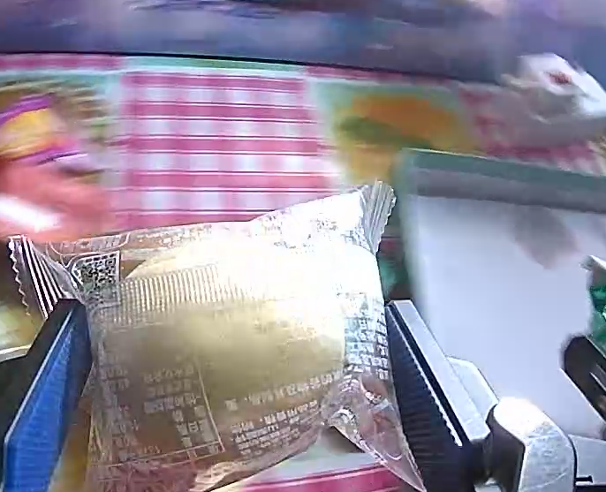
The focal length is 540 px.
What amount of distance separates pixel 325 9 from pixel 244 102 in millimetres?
86

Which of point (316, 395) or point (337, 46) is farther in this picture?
point (337, 46)

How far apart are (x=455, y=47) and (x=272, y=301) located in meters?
0.335

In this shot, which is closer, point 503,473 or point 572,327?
point 503,473

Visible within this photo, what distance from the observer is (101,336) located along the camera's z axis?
0.361 ft

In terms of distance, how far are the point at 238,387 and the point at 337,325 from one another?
2.5 centimetres

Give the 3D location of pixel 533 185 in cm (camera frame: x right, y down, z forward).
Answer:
(15.4, -3.6, 33.6)

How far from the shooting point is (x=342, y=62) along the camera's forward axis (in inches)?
14.64

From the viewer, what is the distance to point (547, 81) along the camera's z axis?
13.65 inches

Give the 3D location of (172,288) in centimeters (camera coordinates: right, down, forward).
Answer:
(-2.8, 0.9, 11.4)

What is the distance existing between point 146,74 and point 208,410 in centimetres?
27.4

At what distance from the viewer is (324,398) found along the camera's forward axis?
113 millimetres

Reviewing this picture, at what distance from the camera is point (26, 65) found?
0.307 metres

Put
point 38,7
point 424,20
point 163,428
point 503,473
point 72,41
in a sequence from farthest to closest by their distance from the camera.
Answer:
point 424,20 → point 72,41 → point 38,7 → point 163,428 → point 503,473

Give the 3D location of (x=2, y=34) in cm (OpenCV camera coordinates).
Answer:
(-19.7, -13.6, 29.7)

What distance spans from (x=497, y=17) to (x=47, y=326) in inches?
15.25

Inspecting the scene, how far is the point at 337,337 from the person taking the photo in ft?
0.380

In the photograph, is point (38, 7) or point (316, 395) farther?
point (38, 7)

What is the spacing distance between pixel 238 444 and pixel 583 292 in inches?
11.38

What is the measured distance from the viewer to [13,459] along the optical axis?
68 millimetres

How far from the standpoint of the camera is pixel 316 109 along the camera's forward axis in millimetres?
347

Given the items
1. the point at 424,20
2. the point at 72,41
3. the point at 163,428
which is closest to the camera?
the point at 163,428

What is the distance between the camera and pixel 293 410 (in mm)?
112
